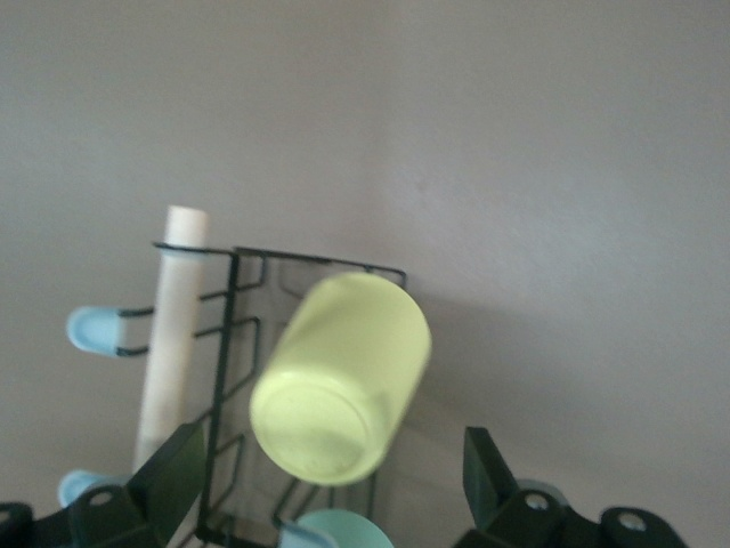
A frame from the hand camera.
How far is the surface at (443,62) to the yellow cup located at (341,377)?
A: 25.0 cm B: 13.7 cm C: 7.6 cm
A
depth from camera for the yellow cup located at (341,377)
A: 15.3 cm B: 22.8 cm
A
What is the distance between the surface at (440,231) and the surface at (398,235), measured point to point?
3.0 cm.
